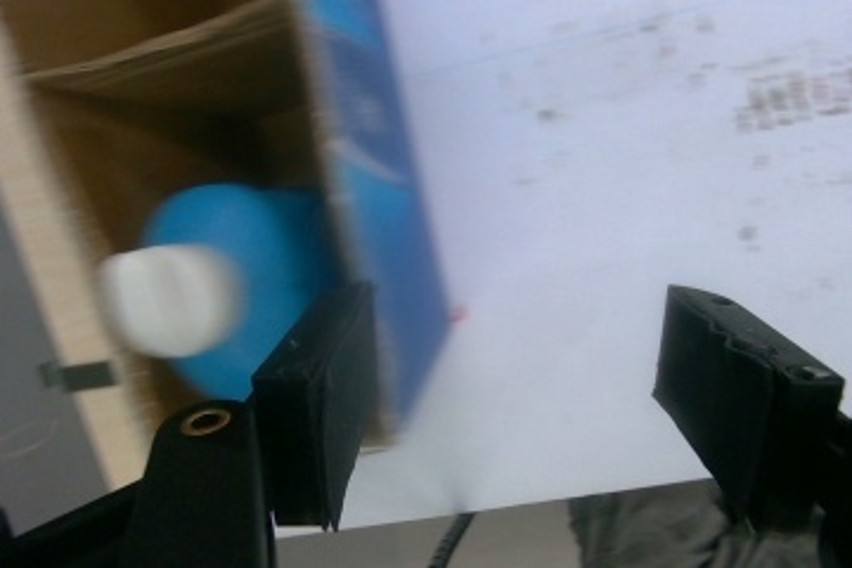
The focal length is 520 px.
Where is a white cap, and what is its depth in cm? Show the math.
Position in the image: (202, 294)
Edges: (171, 244), (171, 356)
Apparent span = 356 - 244 = 112 px
Real span ≈ 3.2 cm
Distance = focal length * real span / apparent span = 520 * 3.2 / 112 = 14.9 cm
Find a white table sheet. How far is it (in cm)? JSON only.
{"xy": [675, 152], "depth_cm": 31.0}
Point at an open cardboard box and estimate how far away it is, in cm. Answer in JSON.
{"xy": [372, 178], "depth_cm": 20.2}
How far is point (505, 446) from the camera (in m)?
0.357
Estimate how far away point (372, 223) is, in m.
0.191
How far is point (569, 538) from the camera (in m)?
0.562
